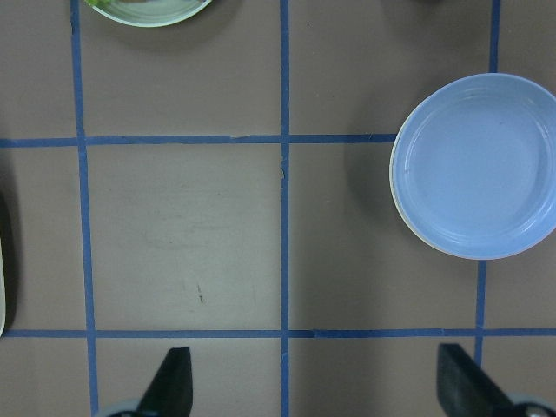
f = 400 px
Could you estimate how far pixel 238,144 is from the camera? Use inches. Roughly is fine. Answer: approximately 19 in
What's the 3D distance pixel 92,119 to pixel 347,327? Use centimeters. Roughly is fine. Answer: approximately 40 cm
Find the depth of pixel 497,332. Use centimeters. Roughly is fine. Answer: approximately 50 cm
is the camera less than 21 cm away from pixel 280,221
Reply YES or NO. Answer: NO
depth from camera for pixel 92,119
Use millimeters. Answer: approximately 477 mm
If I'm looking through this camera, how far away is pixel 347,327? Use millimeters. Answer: approximately 501 mm
